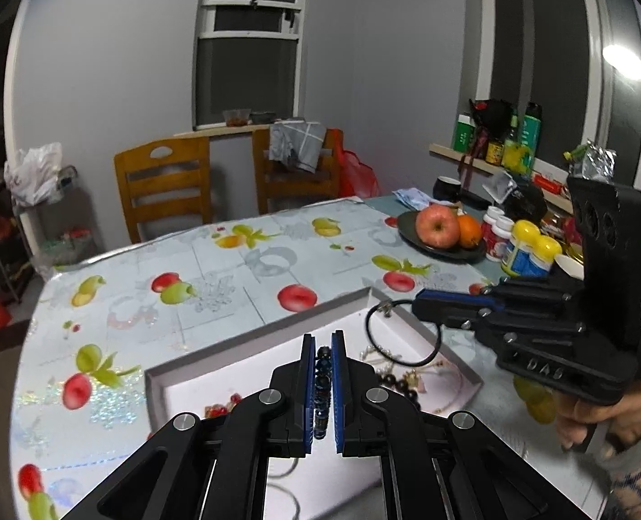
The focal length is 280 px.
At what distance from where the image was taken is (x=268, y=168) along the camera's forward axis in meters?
1.178

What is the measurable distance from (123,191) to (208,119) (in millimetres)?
522

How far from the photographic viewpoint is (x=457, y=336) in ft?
1.115

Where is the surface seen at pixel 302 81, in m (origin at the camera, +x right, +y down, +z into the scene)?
(-0.096, -0.913, 1.204)

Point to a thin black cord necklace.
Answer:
(399, 332)

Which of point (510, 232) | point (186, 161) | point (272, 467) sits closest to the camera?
point (272, 467)

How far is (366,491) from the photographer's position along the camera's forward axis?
0.573ft

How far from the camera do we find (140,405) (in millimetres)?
222

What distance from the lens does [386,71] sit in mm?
1145

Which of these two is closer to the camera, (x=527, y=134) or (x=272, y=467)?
(x=272, y=467)

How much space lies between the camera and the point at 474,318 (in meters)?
0.144

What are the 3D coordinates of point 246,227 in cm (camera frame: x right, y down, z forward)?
(-15.7, -7.1, 57.6)

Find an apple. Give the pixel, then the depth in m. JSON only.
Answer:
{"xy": [438, 226], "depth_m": 0.487}

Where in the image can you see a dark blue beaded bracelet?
(322, 384)

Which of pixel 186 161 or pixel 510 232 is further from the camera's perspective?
pixel 186 161

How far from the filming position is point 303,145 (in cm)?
116.9

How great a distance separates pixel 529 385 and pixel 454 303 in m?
0.249

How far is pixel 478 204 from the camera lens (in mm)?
787

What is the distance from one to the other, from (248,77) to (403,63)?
29.24 inches

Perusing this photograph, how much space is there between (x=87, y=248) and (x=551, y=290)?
1.321 metres
